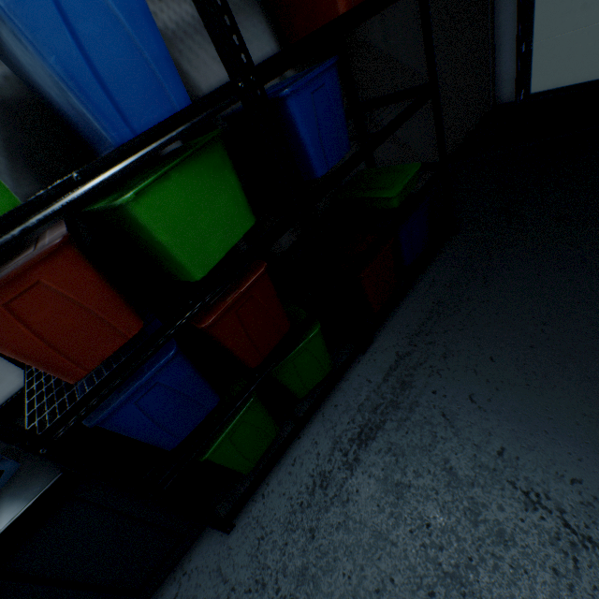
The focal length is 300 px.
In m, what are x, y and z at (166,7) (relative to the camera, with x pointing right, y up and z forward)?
(-0.57, 1.26, 1.29)

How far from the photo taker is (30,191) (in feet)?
3.77

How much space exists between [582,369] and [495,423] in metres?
0.45

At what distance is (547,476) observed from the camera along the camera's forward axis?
1118 millimetres

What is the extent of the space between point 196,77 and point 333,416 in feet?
6.05

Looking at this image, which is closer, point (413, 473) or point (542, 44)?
point (413, 473)

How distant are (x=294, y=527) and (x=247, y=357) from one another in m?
0.80

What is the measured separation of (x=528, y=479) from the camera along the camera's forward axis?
1.13 meters

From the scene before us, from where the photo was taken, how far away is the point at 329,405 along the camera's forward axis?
170 centimetres

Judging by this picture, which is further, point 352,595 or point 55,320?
point 352,595

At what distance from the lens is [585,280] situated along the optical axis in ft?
5.24

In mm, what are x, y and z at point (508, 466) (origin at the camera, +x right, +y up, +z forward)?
(829, -662, 1187)

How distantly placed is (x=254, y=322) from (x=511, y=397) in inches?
47.4

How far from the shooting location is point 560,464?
113cm

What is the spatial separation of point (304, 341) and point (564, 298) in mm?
1388

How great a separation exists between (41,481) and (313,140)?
153 cm

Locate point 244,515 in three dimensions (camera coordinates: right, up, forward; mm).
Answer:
(-269, -1060, 1472)

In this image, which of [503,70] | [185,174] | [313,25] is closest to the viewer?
[185,174]

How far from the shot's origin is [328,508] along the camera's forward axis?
52.8 inches

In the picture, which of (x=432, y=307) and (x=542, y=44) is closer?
(x=432, y=307)

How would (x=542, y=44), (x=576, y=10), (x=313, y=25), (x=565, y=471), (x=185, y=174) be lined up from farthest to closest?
1. (x=542, y=44)
2. (x=576, y=10)
3. (x=313, y=25)
4. (x=565, y=471)
5. (x=185, y=174)

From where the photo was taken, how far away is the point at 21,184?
1130 millimetres

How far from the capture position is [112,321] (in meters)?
0.97
